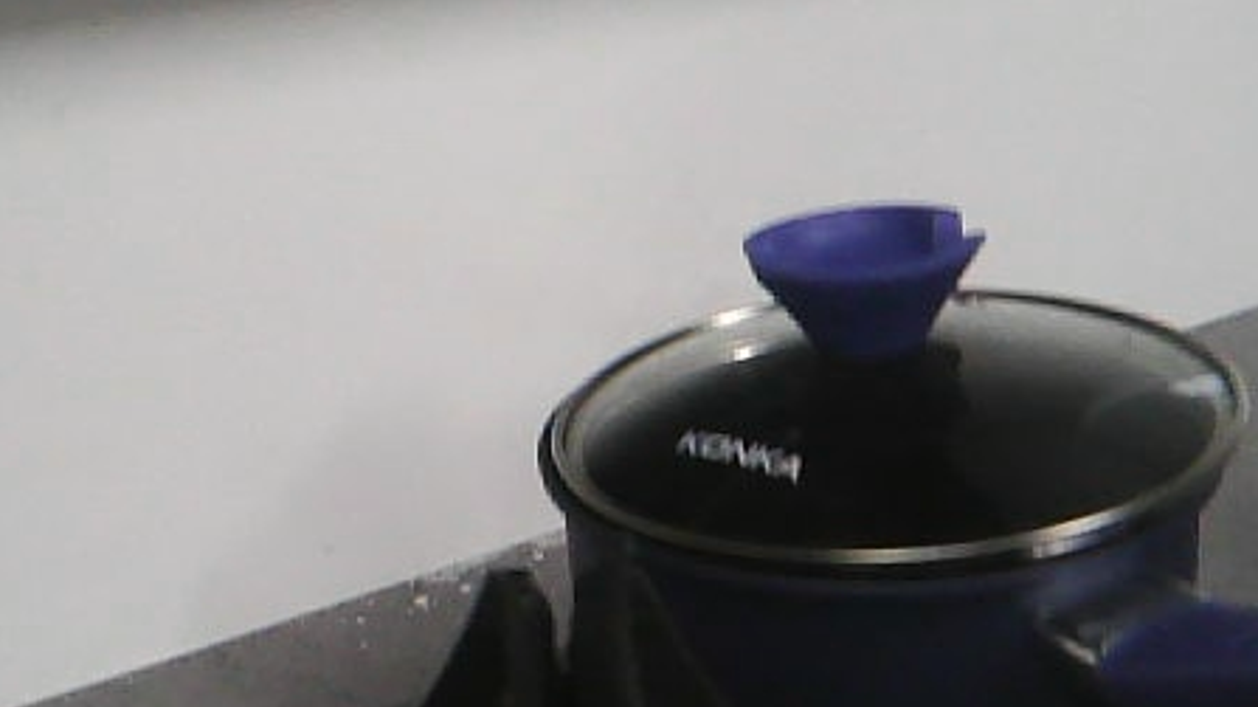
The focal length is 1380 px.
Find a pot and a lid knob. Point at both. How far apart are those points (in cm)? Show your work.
Pot: pixel (907, 499), depth ≈ 29.8 cm
Lid knob: pixel (862, 277), depth ≈ 32.0 cm
Offset across the image ≈ 4.8 cm
Depth offset = 32.0 - 29.8 = 2.2 cm
Straight-line distance = √(offset across the image² + depth offset²) = √(4.8² + 2.2²) = 5.3 cm
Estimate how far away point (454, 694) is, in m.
0.090
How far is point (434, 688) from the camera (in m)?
0.091
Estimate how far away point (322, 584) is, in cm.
59.2
